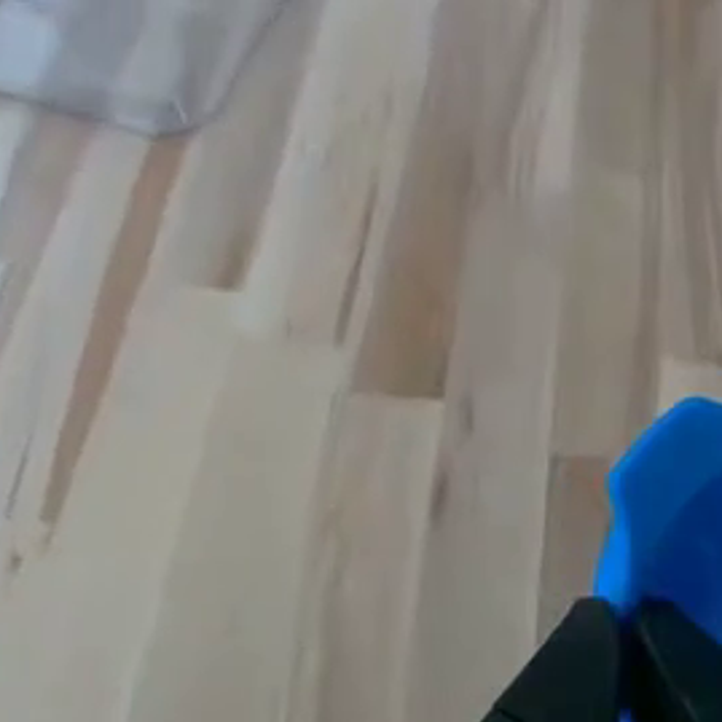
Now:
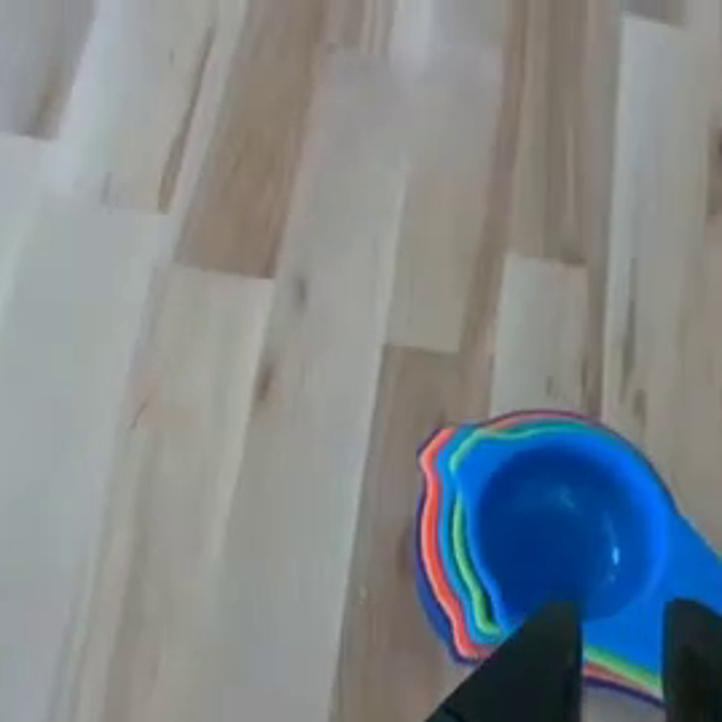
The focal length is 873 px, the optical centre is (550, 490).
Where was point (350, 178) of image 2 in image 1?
[507, 302]
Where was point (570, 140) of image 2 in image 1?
[711, 251]
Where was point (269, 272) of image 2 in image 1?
[439, 394]
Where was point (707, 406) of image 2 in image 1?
out of view
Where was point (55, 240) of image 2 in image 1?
[246, 378]
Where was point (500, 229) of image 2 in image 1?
[652, 338]
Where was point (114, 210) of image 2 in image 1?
[297, 348]
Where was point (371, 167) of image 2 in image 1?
[526, 291]
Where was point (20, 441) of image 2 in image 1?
[219, 563]
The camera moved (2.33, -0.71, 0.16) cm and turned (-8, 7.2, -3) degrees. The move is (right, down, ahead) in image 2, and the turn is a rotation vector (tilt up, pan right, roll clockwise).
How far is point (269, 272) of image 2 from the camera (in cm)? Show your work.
Same point in image 1: (439, 394)
Lens distortion: small
Without the rotation = (439, 394) rotated by (8, -7.2, 3) degrees = (329, 255)
Parallax in x = 329 - 269 = 60 px
Pixels from centre = 329 - 550 = -221 px
Depth = (focal length * move right - pixels from centre * move ahead) / parallax = (873 * 2.33 - (-221) * 0.16) / 60 = (2034.09 - (-35.36)) / 60 = 2069.45 / 60 = 34.5 cm
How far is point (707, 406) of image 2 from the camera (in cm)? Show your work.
Same point in image 1: out of view, so can't triangulate
Estimated depth ~ 35.9 cm
